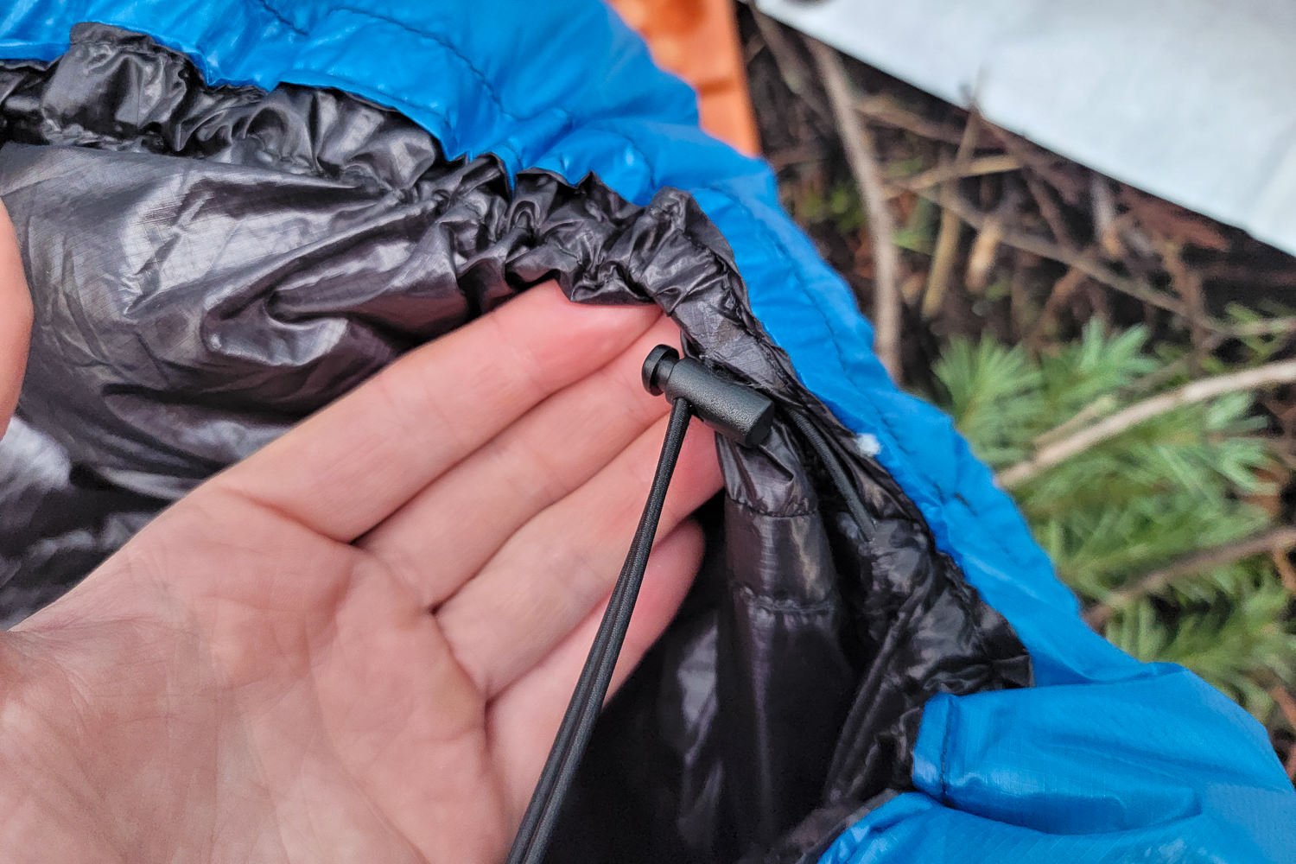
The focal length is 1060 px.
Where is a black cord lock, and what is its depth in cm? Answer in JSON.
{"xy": [709, 396], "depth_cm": 16.1}
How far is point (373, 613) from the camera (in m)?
0.169
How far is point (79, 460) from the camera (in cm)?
17.5
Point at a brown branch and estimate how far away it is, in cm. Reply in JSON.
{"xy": [873, 204], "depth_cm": 25.8}
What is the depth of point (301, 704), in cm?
15.7
